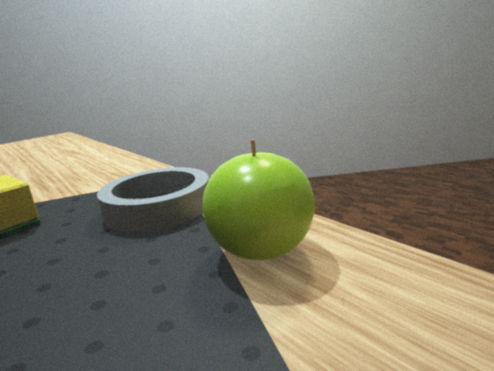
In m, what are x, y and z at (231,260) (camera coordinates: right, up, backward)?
(-0.011, -0.050, -0.239)

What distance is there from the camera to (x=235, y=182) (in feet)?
0.678

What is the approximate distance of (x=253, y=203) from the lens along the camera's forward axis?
0.200 metres

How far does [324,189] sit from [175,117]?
1.222 metres

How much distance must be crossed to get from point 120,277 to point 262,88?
2537mm

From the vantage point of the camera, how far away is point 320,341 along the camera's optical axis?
6.50 inches

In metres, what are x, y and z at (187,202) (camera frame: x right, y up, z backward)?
(-0.050, -0.014, -0.299)

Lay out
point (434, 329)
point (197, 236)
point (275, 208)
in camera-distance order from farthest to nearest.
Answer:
point (197, 236) → point (275, 208) → point (434, 329)

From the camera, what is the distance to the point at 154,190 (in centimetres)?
37.2

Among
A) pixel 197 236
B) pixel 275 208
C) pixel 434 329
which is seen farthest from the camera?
pixel 197 236

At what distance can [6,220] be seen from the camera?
304 mm

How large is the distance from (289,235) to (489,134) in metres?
3.312

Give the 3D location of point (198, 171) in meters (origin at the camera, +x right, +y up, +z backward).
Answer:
(-0.048, 0.013, -0.354)

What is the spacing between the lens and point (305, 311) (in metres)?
0.185

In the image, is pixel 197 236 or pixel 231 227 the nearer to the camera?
pixel 231 227

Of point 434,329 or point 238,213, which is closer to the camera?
point 434,329

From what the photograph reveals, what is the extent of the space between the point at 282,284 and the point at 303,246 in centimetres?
4.5

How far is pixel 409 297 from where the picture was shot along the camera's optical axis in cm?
18.8

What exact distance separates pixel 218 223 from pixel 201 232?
75mm

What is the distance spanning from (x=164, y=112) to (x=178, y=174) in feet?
7.900

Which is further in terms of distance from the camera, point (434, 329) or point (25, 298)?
point (25, 298)

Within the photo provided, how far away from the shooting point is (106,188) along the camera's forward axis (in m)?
0.329

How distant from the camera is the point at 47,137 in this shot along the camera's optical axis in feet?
2.592
